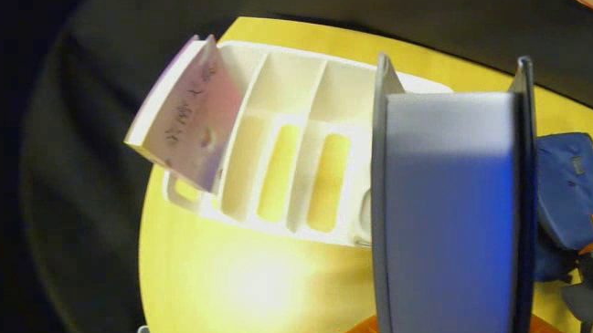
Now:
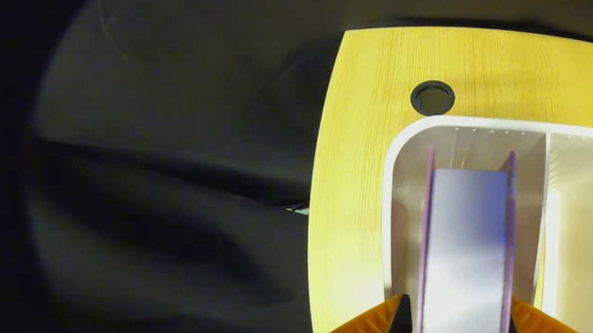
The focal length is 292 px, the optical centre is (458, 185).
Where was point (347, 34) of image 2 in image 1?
[238, 19]
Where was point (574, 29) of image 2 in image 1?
[375, 26]
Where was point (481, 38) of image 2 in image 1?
[314, 30]
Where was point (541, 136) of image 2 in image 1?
[271, 52]
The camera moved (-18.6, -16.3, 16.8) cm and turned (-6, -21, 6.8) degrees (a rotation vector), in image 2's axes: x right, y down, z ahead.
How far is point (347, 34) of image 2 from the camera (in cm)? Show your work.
In image 1: (238, 19)
Lens distortion: too large to triangulate
Estimated depth ≈ 32.3 cm
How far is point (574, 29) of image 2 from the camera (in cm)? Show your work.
In image 1: (375, 26)
Lens distortion: too large to triangulate
Estimated depth ≈ 32.0 cm
